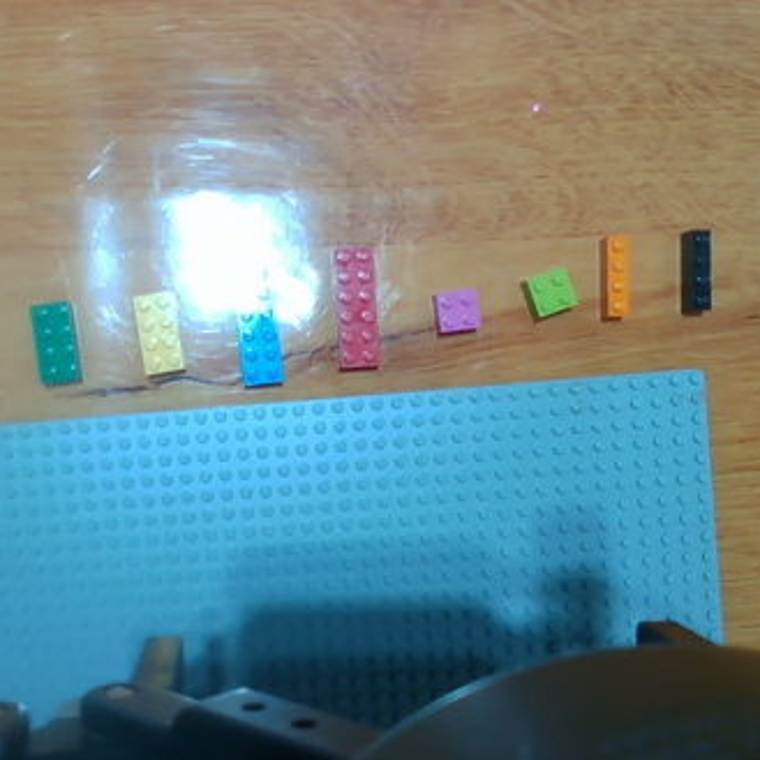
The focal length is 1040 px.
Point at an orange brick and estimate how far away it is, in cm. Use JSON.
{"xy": [615, 246], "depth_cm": 41.5}
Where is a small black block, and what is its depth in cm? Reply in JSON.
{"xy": [696, 239], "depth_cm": 41.5}
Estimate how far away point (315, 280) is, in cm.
42.6
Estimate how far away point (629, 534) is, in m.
0.423
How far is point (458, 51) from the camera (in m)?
0.424
